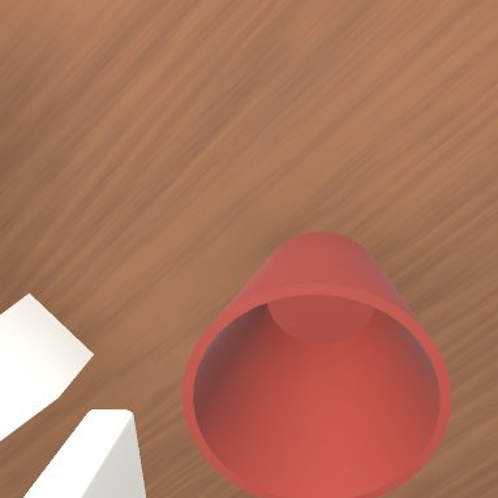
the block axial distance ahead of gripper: 3.4 inches
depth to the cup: 7.9 inches
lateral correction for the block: left: 4.7 inches
